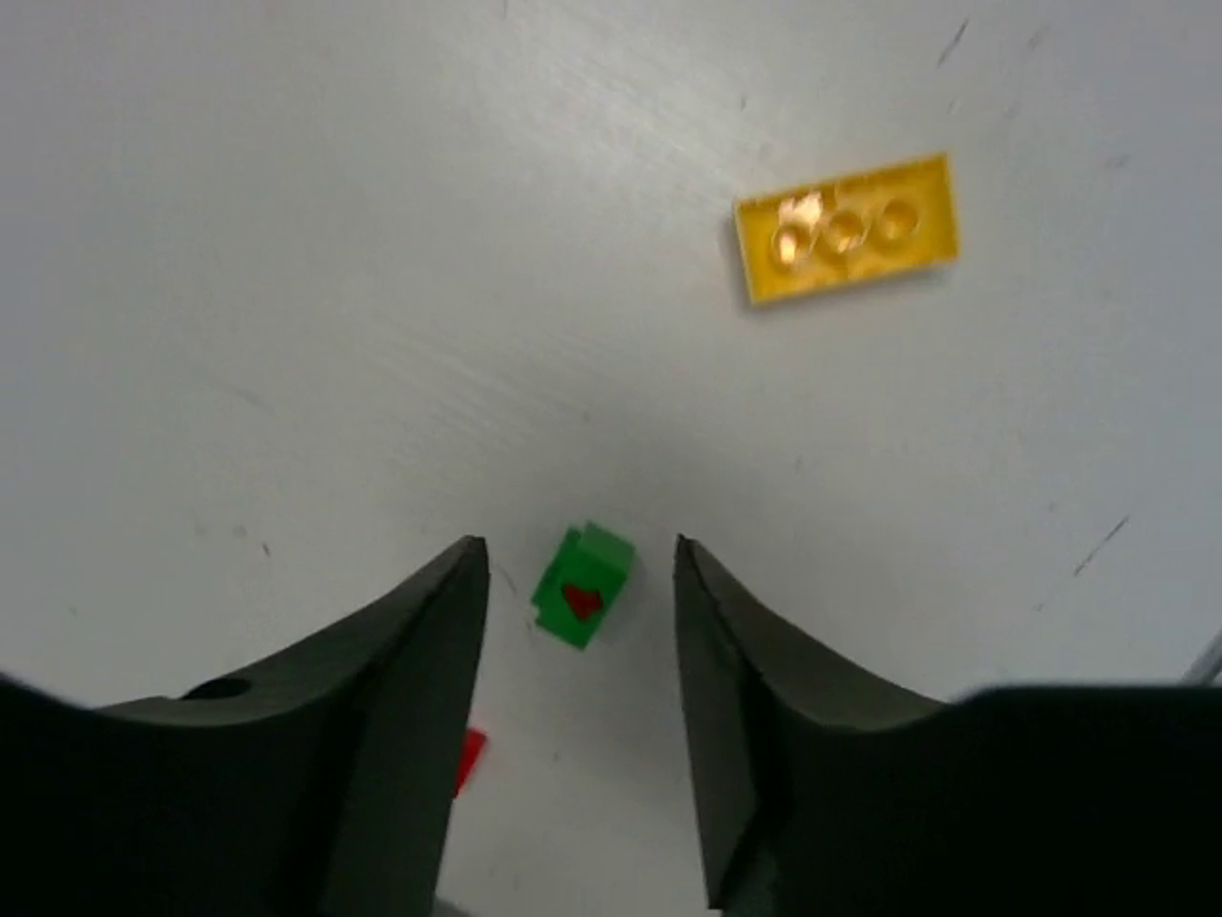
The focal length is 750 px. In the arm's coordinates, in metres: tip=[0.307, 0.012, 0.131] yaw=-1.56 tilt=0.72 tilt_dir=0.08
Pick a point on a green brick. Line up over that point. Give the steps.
Green brick: at (583, 581)
Spot straight below the gripper: (615, 461)
Offset right in the image: about -0.009 m
Offset up in the image: about -0.036 m
Image right, in the arm's axes = (cos(yaw), sin(yaw)) = (cos(-1.56), sin(-1.56)) = (0.011, -1.000)
Image up, in the arm's axes = (-sin(yaw), cos(yaw)) = (1.000, 0.011)
Move = offset right * image right + offset up * image up = -0.009 * (0.011, -1.000) + (-0.036) * (1.000, 0.011) = (-0.036, 0.009) m
Goal = tip + move = (0.307, 0.012) + (-0.036, 0.009) = (0.271, 0.021) m
Length of the move = sqrt((-0.036)^2 + 0.009^2) = 0.037 m
Lined up to begin with (within 0.02 m)? 0.037 >= 0.02, so no
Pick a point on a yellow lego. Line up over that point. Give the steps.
Yellow lego: at (884, 220)
Spot straight below the gripper: (615, 461)
Offset right in the image: about 0.081 m
Offset up in the image: about 0.077 m
Image right, in the arm's axes = (cos(yaw), sin(yaw)) = (cos(-1.56), sin(-1.56)) = (0.011, -1.000)
Image up, in the arm's axes = (-sin(yaw), cos(yaw)) = (1.000, 0.011)
Move = offset right * image right + offset up * image up = 0.081 * (0.011, -1.000) + 0.077 * (1.000, 0.011) = (0.078, -0.080) m
Goal = tip + move = (0.307, 0.012) + (0.078, -0.080) = (0.385, -0.068) m
Length of the move = sqrt(0.078^2 + (-0.080)^2) = 0.112 m
Lined up to begin with (within 0.02 m)? 0.112 >= 0.02, so no
